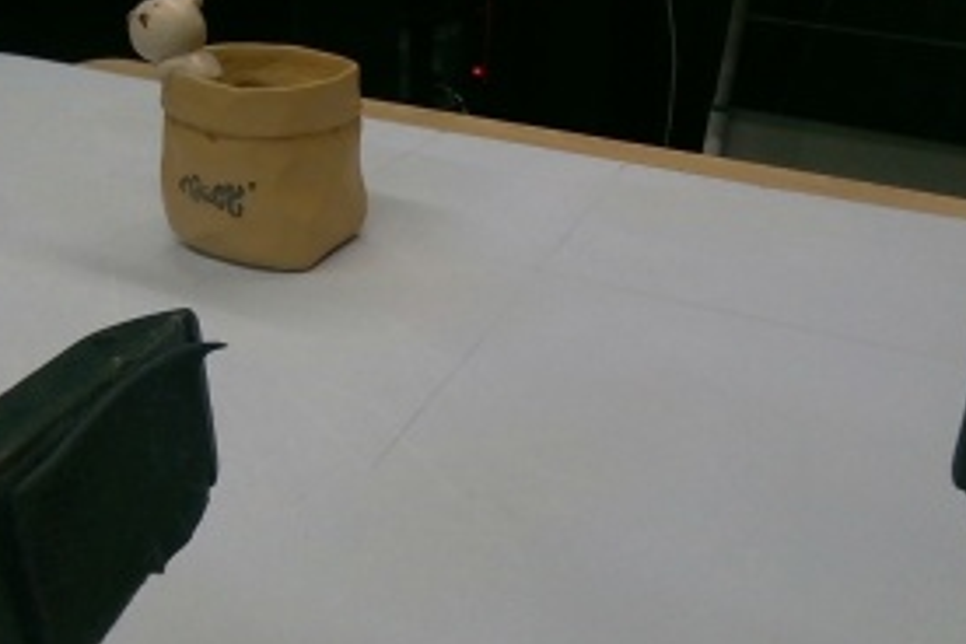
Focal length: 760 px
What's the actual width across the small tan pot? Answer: Around 7.8 centimeters across.
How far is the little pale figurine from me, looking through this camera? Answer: 28.2 centimeters from the camera.
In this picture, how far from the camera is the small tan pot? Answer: The camera is 28.6 centimeters from the small tan pot.
